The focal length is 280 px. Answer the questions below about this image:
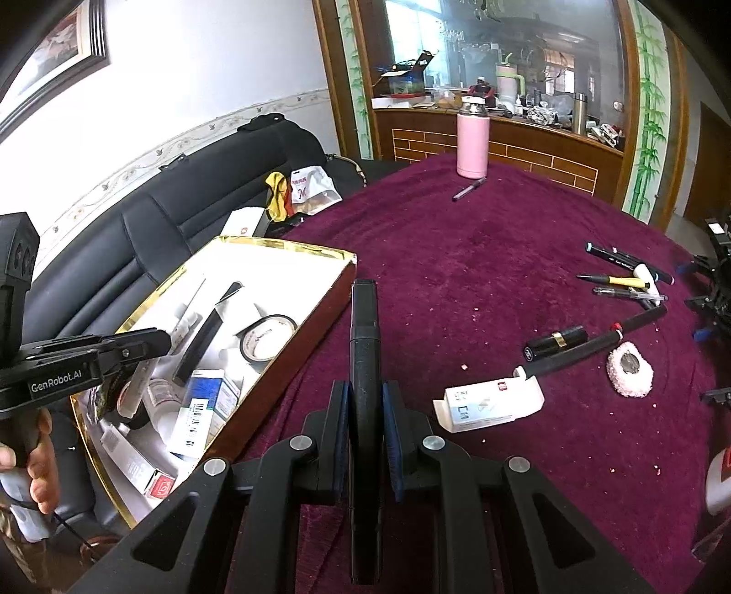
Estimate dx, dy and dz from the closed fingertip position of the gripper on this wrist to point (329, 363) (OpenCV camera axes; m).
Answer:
(-0.030, 0.006, 0.121)

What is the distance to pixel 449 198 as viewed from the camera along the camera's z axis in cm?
44.9

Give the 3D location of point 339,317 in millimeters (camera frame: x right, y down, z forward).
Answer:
(-22, 2, 287)

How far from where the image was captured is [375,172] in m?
1.184

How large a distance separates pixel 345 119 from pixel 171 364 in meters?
1.629

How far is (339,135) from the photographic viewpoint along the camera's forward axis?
1443 mm

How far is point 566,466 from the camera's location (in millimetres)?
149

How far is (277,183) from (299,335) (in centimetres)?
110.9

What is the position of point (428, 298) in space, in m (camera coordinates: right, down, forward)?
(0.070, -0.018, 0.288)

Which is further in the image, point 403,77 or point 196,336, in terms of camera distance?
point 403,77

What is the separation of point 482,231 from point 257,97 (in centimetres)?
148.5

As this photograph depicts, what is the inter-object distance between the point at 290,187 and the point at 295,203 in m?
0.078

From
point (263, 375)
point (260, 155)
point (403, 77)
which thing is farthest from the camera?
point (260, 155)

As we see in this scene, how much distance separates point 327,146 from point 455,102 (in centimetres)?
90.6

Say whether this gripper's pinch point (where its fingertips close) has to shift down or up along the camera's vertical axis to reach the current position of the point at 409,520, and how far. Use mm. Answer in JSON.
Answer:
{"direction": "down", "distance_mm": 102}

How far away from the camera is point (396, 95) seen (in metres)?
0.985

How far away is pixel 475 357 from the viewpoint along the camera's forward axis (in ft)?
0.762

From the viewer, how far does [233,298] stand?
0.236 m

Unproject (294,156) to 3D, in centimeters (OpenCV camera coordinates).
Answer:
(-33.2, -78.7, 120.4)

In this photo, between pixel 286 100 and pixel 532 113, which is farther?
pixel 286 100

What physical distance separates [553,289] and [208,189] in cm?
120.0

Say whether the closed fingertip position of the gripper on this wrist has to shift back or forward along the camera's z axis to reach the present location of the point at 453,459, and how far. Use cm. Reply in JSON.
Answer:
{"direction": "back", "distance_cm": 5.9}

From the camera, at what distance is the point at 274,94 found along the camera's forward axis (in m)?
1.158

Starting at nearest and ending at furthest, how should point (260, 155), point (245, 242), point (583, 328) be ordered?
point (583, 328)
point (245, 242)
point (260, 155)

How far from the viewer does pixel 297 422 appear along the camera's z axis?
211 mm

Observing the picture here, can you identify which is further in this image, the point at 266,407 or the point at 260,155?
the point at 260,155

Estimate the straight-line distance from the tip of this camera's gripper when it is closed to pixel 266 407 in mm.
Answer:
115
